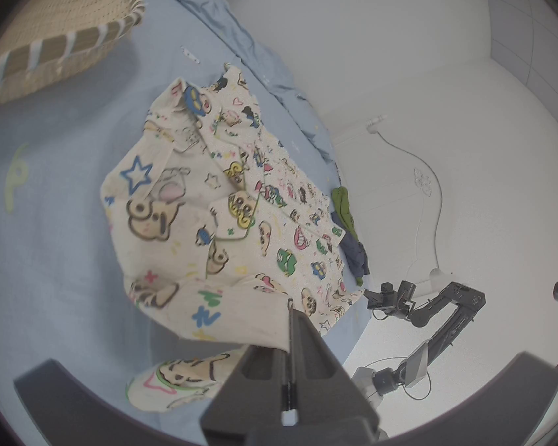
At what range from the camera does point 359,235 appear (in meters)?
1.07

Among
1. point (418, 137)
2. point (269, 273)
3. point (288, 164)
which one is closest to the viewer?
point (269, 273)

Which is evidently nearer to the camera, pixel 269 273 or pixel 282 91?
pixel 269 273

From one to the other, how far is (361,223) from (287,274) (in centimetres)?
97.3

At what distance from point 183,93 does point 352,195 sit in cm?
121.0

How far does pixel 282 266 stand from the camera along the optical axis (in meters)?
0.27

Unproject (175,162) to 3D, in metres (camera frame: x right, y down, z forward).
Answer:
(-0.099, -0.057, 0.144)

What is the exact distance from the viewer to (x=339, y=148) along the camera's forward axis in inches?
53.64

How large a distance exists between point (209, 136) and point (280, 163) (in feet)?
0.68

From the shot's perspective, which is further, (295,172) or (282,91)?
(282,91)

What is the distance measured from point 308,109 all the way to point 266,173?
685 mm

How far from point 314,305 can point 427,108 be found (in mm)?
1740

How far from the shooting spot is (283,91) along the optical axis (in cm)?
58.4

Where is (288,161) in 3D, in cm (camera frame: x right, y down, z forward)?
(2.5, -16.2, 43.6)

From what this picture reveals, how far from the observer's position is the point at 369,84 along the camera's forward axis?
4.320ft

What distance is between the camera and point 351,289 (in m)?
0.60

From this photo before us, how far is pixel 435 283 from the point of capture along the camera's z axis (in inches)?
28.00

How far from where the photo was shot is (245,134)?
0.28 metres

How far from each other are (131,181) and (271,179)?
25.1 centimetres

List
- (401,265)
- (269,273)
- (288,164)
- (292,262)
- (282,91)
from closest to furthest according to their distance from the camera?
(269,273) < (292,262) < (288,164) < (282,91) < (401,265)

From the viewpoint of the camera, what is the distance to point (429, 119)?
0.93 meters

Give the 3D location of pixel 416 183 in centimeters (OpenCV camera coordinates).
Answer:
(89.9, -26.2, 90.7)
